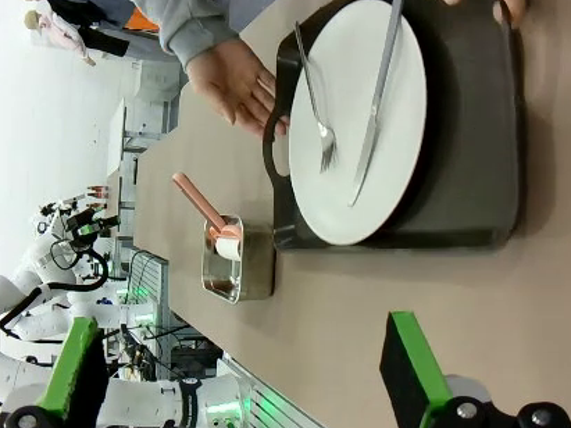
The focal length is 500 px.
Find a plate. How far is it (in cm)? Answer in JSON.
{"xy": [346, 52], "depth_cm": 53.6}
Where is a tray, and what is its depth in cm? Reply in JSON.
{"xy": [461, 202], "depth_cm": 38.6}
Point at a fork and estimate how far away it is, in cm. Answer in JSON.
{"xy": [328, 139], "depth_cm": 55.2}
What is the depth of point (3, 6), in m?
5.03
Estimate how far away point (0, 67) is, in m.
5.04
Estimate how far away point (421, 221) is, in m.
0.43
